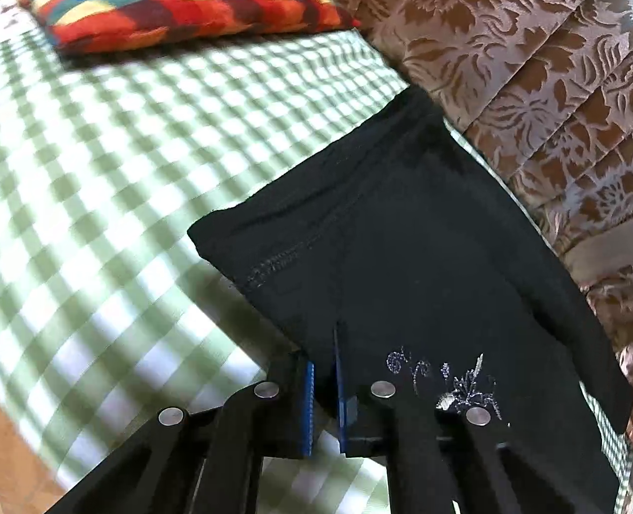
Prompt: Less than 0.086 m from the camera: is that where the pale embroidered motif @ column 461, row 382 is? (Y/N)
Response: N.

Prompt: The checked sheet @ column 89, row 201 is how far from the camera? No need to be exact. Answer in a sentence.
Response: The checked sheet @ column 89, row 201 lies at roughly 0.12 m from the camera.

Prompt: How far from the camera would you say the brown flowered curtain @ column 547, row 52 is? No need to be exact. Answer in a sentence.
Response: In this image, the depth of the brown flowered curtain @ column 547, row 52 is roughly 0.26 m.

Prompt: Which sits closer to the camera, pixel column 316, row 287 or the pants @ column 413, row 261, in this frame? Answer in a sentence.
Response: Of the pants @ column 413, row 261 and pixel column 316, row 287, the one nearer the lens is pixel column 316, row 287.

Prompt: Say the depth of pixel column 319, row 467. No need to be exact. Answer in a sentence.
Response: The distance from the camera to pixel column 319, row 467 is 0.12 m.

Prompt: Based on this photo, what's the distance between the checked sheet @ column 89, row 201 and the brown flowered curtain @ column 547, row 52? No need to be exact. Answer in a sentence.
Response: From the checked sheet @ column 89, row 201 to the brown flowered curtain @ column 547, row 52 it is 0.52 m.

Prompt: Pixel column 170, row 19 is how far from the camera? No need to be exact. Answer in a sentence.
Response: From the lens, pixel column 170, row 19 is about 0.17 m away.

